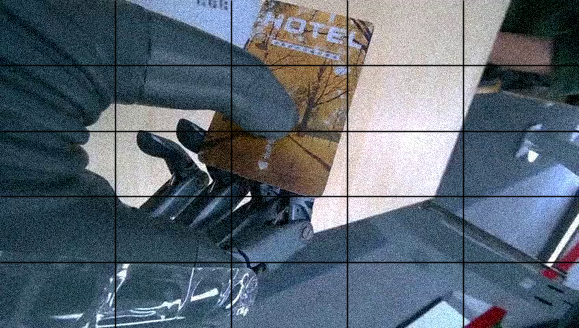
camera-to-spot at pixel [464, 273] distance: 1173 mm
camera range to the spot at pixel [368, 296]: 2273 mm
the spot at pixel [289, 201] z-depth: 128 mm
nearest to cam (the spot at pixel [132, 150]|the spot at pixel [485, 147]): the spot at pixel [132, 150]
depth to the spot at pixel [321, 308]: 1942 mm
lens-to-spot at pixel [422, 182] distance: 565 mm
